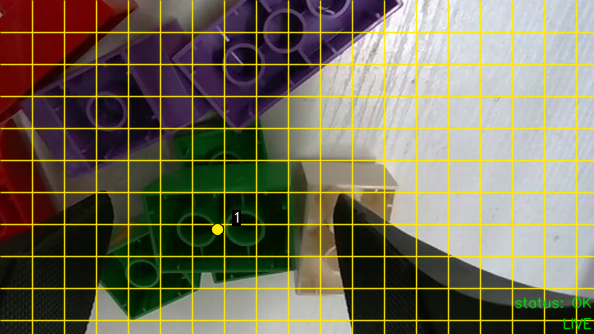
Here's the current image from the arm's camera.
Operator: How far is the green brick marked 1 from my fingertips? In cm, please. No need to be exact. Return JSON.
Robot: {"estimate_cm": 1}
